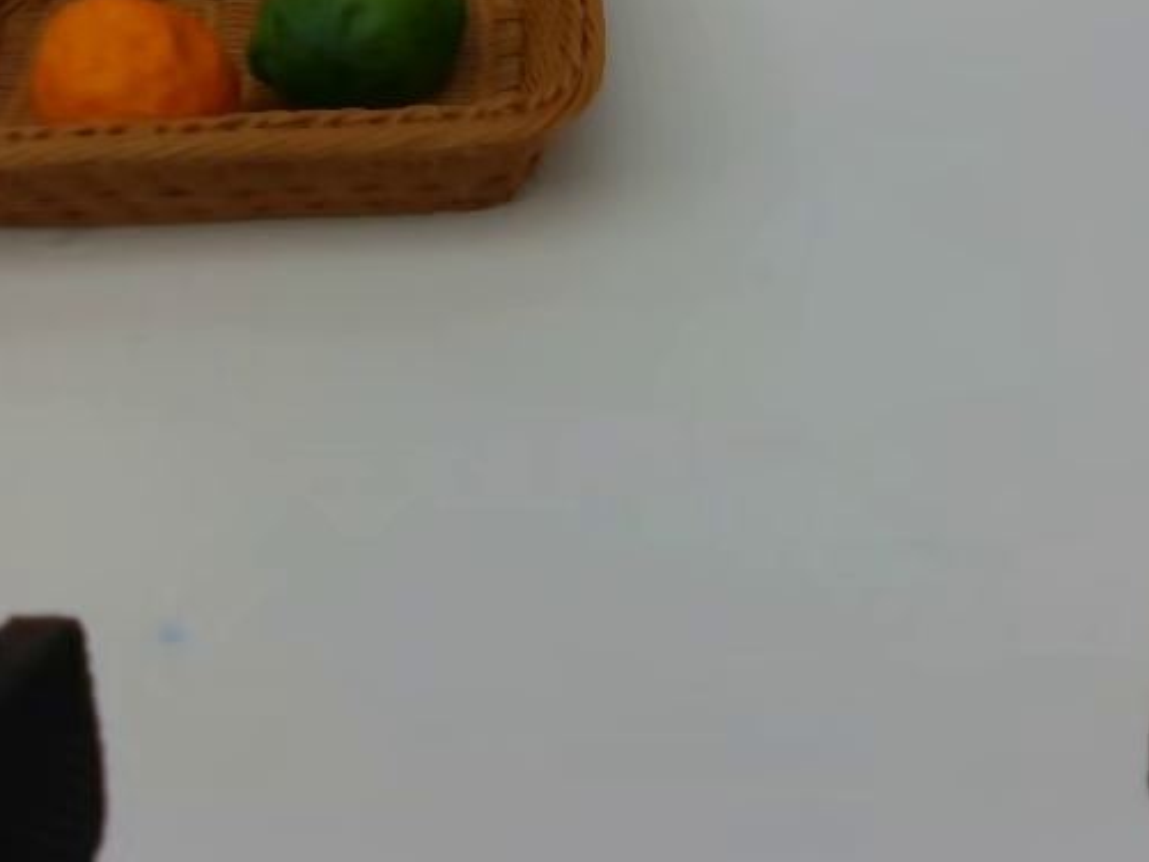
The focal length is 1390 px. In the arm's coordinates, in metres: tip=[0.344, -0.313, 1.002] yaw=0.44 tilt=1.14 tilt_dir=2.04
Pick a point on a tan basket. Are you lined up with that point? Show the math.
Tan basket: at (239, 163)
Spot straight below the gripper: below the image
Gap right in the image ≈ -0.126 m
Gap up in the image ≈ 0.328 m
Image right, in the arm's axes = (cos(yaw), sin(yaw)) = (cos(0.44), sin(0.44)) = (0.905, 0.426)
Image up, in the arm's axes = (-sin(yaw), cos(yaw)) = (-0.426, 0.905)
Move = gap right × image right + gap up × image up = -0.126 × (0.905, 0.426) + 0.328 × (-0.426, 0.905) = (-0.254, 0.243) m
Target = tip + move = (0.344, -0.313) + (-0.254, 0.243) = (0.090, -0.070) m
Distance to move = √((-0.254)² + 0.243²) = 0.352 m
Lined up (within 0.02 m)? 0.352 ≥ 0.02, so no
